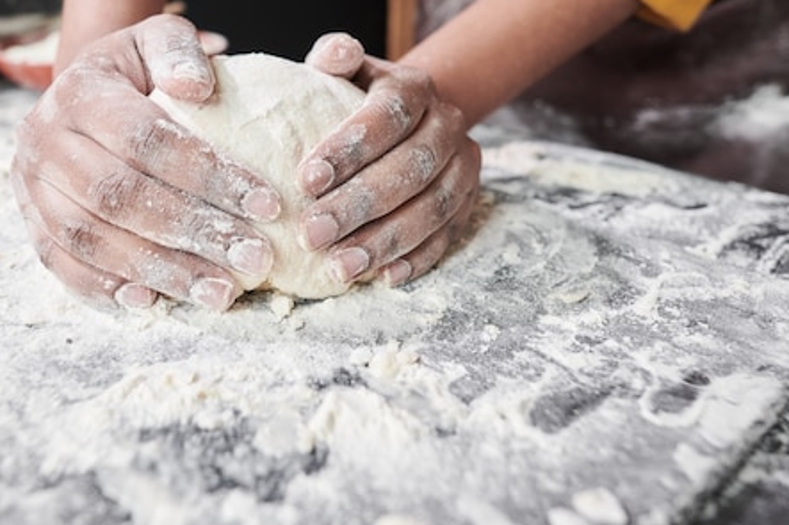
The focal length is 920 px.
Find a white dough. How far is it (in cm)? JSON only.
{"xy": [273, 145], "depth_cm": 39.9}
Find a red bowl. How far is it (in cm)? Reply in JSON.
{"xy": [25, 59], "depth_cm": 68.5}
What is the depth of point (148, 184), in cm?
37.2
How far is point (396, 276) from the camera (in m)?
0.399
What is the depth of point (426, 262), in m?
0.407
